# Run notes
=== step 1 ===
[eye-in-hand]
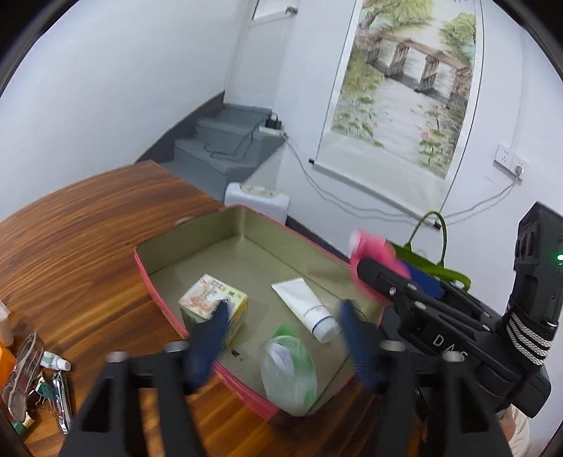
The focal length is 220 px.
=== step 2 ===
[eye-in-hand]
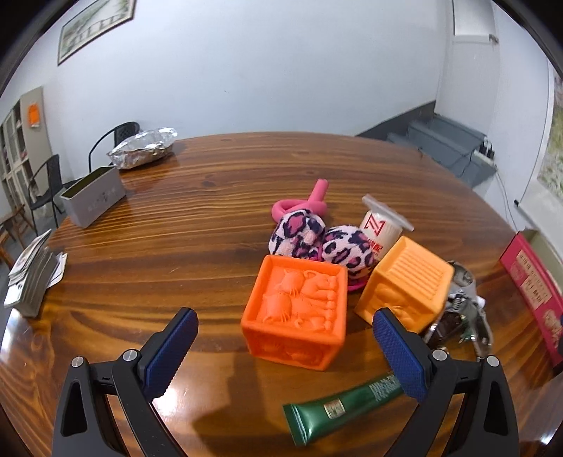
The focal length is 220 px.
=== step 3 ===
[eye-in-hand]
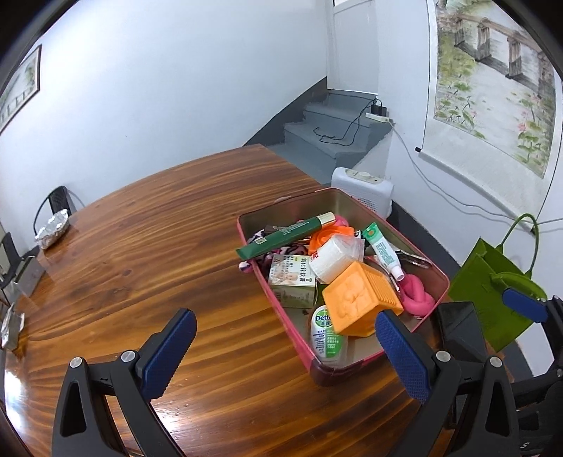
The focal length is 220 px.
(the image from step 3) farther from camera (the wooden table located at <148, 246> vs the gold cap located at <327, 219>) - The wooden table
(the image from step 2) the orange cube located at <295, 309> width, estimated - 52 mm
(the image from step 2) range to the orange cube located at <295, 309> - 111 mm
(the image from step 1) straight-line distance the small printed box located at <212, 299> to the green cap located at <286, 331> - 84 mm
